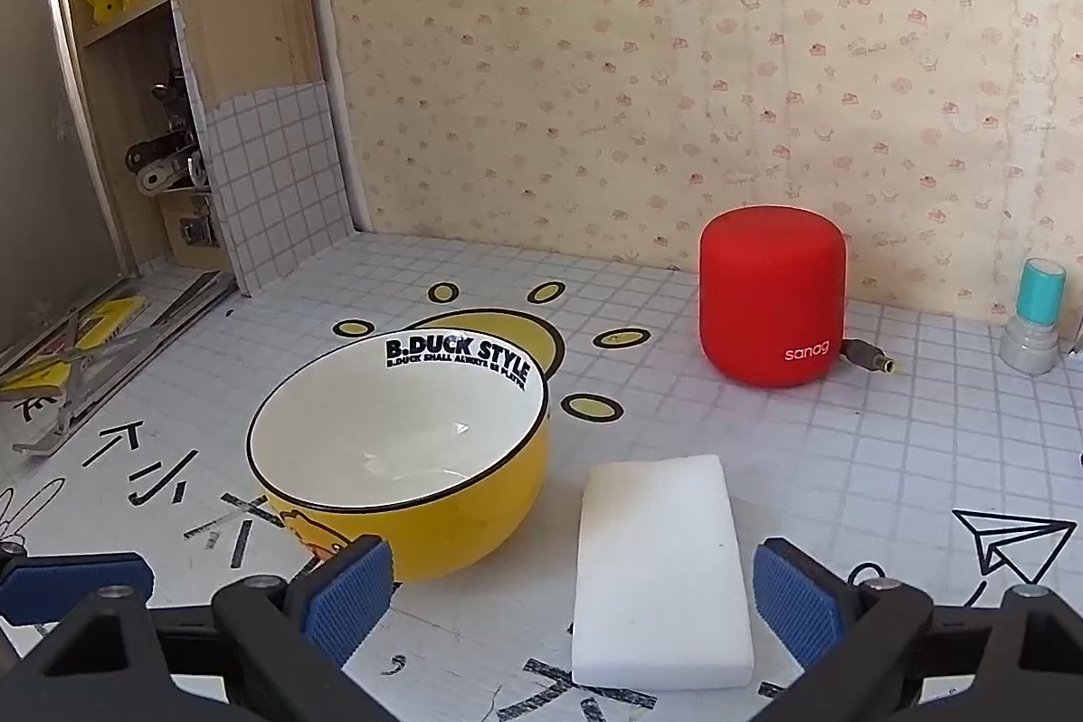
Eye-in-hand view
Prompt: How wide is the red speaker, so I know how far to open the claw in centimetres? Answer in JSON.
Response: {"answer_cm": 7.6}

Prompt: Where along the depth axis is the red speaker, counting from the camera in centimetres? Answer in JSON.
Response: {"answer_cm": 30.9}

Prompt: what is distance of the white sponge block to the camera
(Unit: centimetres) Answer in JSON.
Response: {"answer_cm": 21.5}

Prompt: the depth at the bowl in centimetres? Answer in JSON.
Response: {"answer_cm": 28.8}

